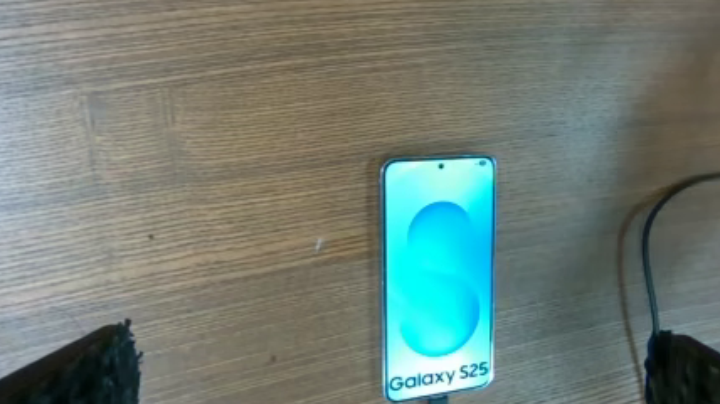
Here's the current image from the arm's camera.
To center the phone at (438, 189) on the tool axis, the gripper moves 20 millimetres to the right and 76 millimetres down.
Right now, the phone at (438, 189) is 219 millimetres from the gripper tips.
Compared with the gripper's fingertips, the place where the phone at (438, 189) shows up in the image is higher.
